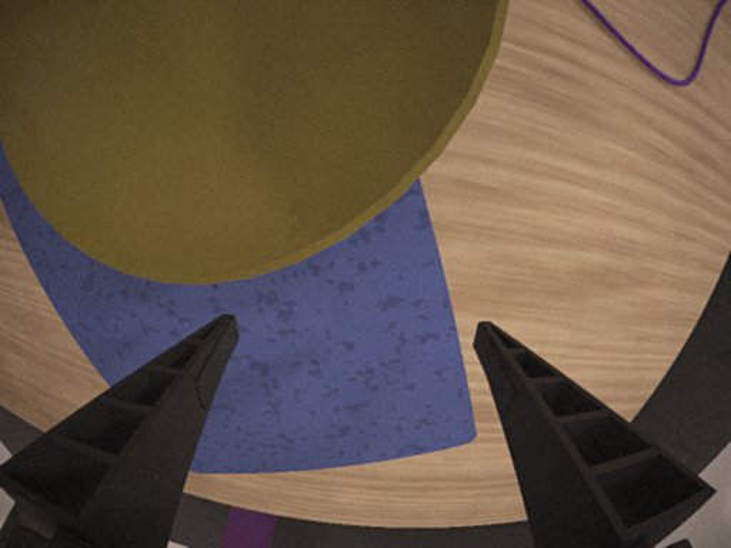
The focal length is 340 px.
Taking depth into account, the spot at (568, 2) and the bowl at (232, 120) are 15 cm apart.
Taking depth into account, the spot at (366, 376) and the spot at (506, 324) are 8 cm apart.
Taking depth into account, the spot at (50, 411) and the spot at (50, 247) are 24 cm apart.
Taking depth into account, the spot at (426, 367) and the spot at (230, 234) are 13 cm apart.
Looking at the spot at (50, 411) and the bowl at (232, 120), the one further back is the spot at (50, 411).
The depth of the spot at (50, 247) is 16 cm.
